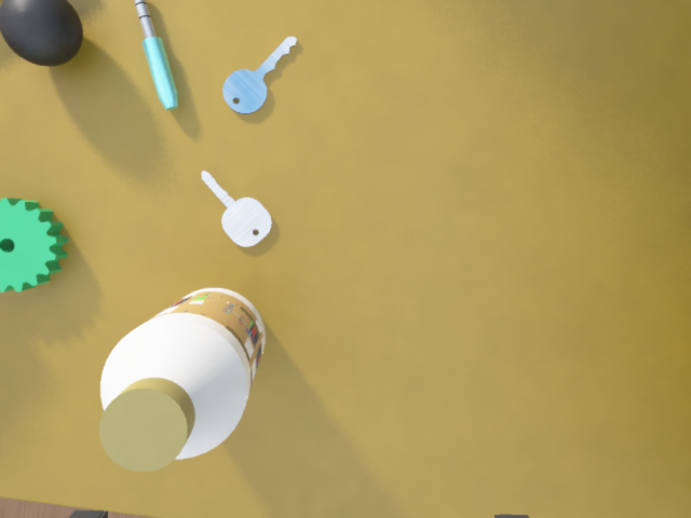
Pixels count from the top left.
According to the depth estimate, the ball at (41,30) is 27.2 cm from the camera.
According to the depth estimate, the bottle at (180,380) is 20.3 cm from the camera.
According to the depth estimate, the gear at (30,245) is 30.0 cm from the camera.
